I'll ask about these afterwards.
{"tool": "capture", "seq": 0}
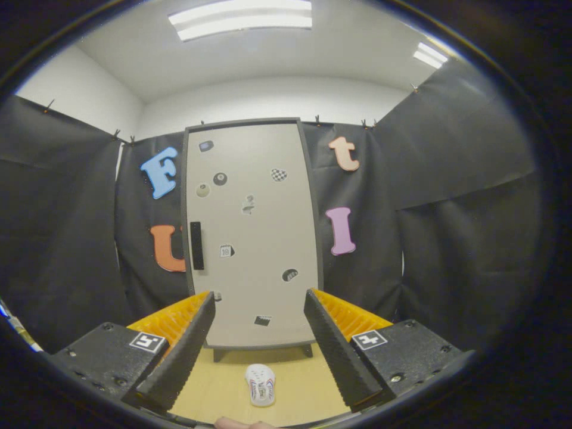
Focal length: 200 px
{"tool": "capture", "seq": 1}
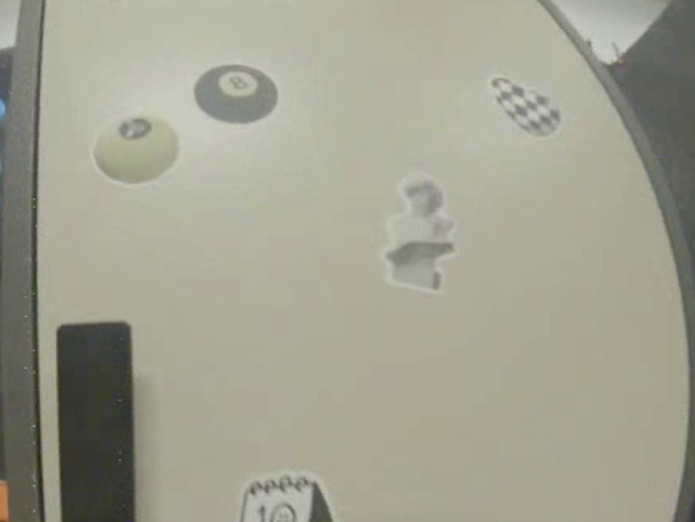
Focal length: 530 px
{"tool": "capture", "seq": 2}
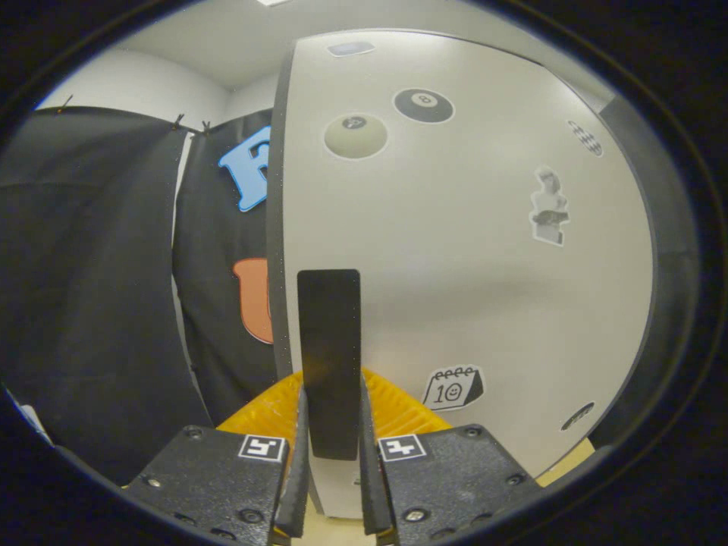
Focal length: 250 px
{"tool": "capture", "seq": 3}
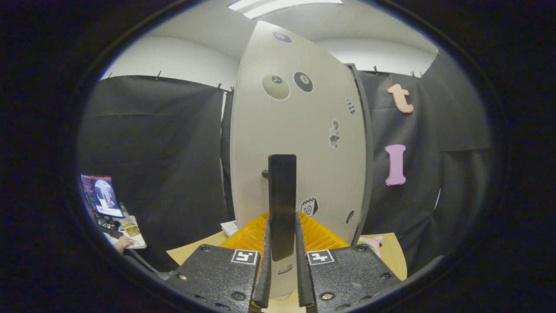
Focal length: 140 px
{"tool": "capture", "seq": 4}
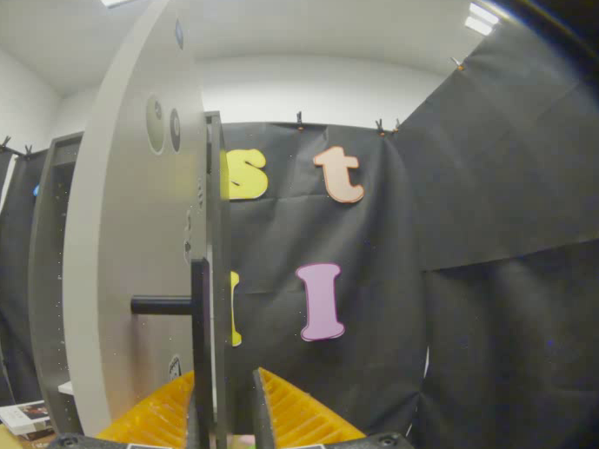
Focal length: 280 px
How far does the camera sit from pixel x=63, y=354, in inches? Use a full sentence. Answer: The distance from the camera to pixel x=63, y=354 comes out to 15.2 inches.
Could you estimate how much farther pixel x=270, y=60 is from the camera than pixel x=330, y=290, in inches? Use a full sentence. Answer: The distance from the camera to pixel x=270, y=60 minus the distance to pixel x=330, y=290 comes out to 26.5 inches.
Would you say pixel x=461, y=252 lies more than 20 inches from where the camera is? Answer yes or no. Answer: Yes
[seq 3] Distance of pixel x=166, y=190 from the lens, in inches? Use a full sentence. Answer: Pixel x=166, y=190 has a depth from the camera of 31.1 inches.
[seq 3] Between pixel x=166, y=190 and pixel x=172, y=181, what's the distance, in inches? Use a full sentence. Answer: The distance from pixel x=166, y=190 to pixel x=172, y=181 is 3.9 inches.
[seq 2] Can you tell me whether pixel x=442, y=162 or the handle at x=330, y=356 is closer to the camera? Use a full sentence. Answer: For pixel x=442, y=162 versus the handle at x=330, y=356, closer to the camera is the handle at x=330, y=356.
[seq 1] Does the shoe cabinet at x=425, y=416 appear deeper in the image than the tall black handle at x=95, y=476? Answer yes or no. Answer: Yes
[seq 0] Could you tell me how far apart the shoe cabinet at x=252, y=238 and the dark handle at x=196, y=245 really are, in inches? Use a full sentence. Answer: Between the shoe cabinet at x=252, y=238 and the dark handle at x=196, y=245, the distance is 6.1 inches.
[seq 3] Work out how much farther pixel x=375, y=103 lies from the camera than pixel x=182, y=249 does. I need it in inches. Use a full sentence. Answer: Pixel x=375, y=103 sits deeper in the scene than pixel x=182, y=249, by 9.5 inches.
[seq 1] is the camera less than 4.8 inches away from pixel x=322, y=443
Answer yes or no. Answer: No
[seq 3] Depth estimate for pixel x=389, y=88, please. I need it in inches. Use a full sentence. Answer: The distance between the lens and pixel x=389, y=88 is 26.1 inches.
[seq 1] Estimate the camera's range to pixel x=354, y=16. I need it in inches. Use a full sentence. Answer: Measured from the camera, pixel x=354, y=16 is 11.6 inches away.
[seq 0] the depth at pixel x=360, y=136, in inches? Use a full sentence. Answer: Judging by eye, pixel x=360, y=136 is 49.7 inches from the camera.
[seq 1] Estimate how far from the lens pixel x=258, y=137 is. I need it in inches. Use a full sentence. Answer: The image puts pixel x=258, y=137 at a depth of 10.0 inches.
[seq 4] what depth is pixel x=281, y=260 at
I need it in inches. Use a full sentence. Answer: Pixel x=281, y=260 appears at a camera distance of 39.7 inches.
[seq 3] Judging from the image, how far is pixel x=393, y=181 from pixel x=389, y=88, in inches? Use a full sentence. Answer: The distance of pixel x=393, y=181 from pixel x=389, y=88 is about 29.7 inches.
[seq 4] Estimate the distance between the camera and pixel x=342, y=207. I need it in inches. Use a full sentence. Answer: The z-distance from the camera to pixel x=342, y=207 is 42.5 inches.
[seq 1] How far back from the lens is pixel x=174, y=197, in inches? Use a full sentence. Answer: Pixel x=174, y=197 sits 9.4 inches from the camera.
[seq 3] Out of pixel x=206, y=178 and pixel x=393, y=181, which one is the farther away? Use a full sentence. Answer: Of pixel x=206, y=178 and pixel x=393, y=181, the one sitting further away is pixel x=206, y=178.
